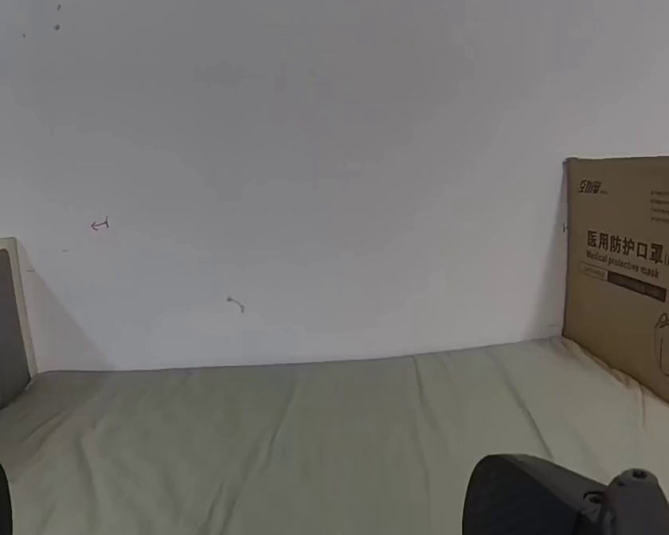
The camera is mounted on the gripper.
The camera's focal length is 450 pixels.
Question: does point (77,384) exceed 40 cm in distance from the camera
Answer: yes

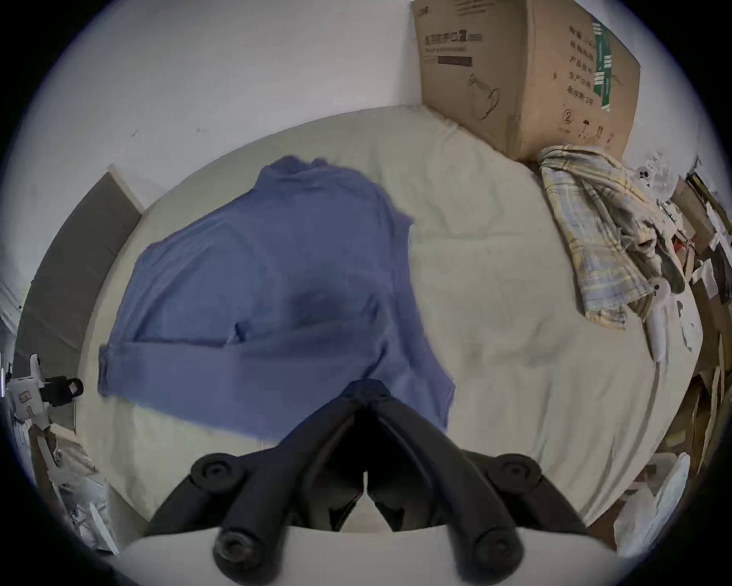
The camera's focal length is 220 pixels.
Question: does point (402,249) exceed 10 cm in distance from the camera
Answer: yes

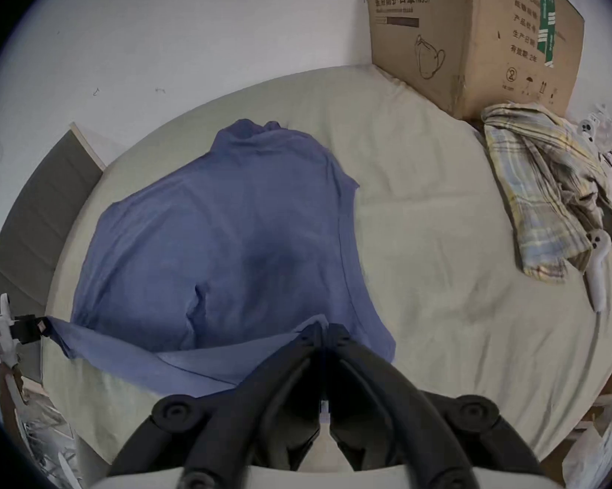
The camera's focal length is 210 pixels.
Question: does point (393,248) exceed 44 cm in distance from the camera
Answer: no

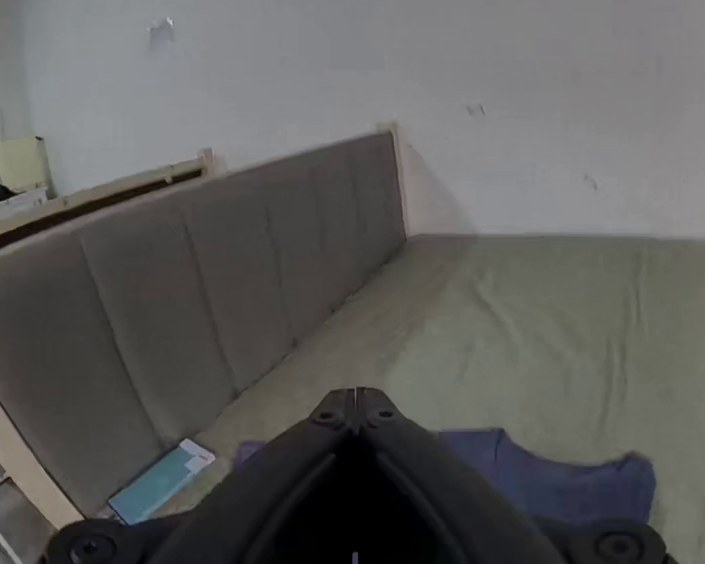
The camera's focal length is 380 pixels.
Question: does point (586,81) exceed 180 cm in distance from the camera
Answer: no

